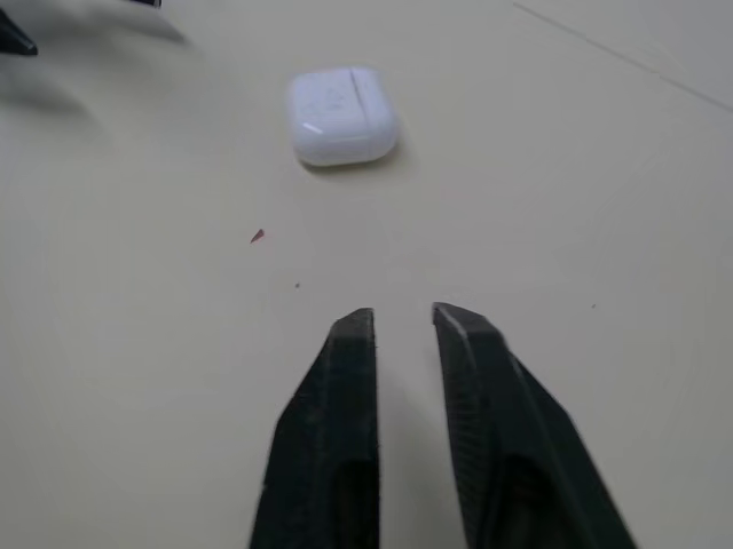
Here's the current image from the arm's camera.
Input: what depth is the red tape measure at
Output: I don't see a red tape measure.
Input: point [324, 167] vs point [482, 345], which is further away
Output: Point [324, 167].
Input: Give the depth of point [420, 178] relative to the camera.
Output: ~0.185 m.
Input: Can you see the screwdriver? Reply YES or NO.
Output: NO.
